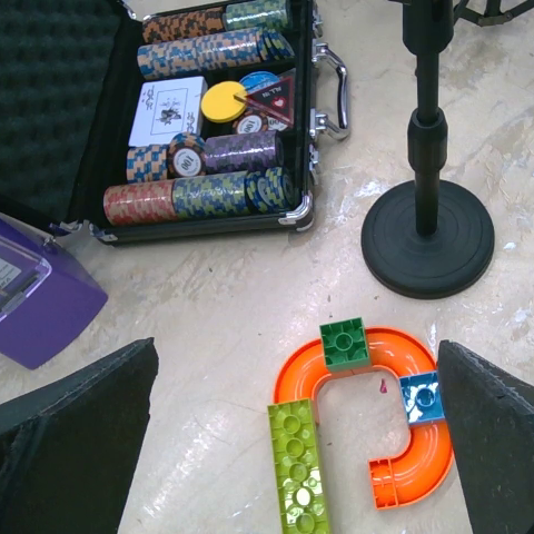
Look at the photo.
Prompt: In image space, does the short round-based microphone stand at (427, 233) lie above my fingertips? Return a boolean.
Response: True.

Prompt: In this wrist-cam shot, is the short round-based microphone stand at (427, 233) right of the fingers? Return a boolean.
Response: True

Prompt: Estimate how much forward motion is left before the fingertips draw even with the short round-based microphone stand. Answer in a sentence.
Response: Along the tool axis, the short round-based microphone stand sits beyond the tool tip by 201 mm.

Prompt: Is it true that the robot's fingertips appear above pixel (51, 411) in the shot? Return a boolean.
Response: True.

